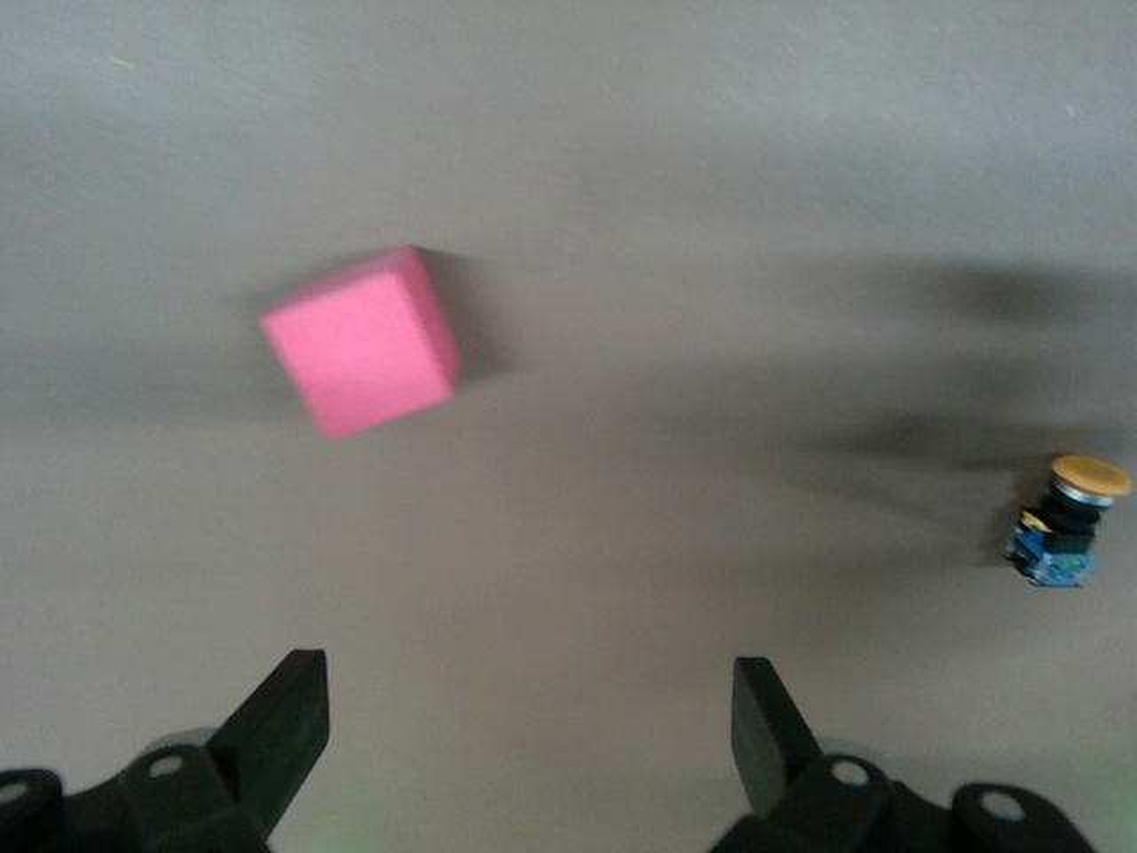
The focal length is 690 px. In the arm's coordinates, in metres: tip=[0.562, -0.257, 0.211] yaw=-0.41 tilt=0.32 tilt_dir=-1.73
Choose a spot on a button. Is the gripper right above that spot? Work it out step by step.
Button: at (1066, 523)
Where the gripper would land: (519, 393)
Offset right in the image ~ 0.315 m
Offset up in the image ~ -0.085 m
Image right, in the arm's axes = (cos(yaw), sin(yaw)) = (cos(-0.41), sin(-0.41)) = (0.917, -0.399)
Image up, in the arm's axes = (-sin(yaw), cos(yaw)) = (0.399, 0.917)
Move = offset right * image right + offset up * image up = 0.315 * (0.917, -0.399) + (-0.085) * (0.399, 0.917) = (0.255, -0.204) m
Goal = tip + move = (0.562, -0.257) + (0.255, -0.204) = (0.817, -0.461) m
Distance to move = sqrt(0.255**2 + (-0.204)**2) = 0.327 m
Lined up (within 0.02 m)? 0.327 >= 0.02, so no
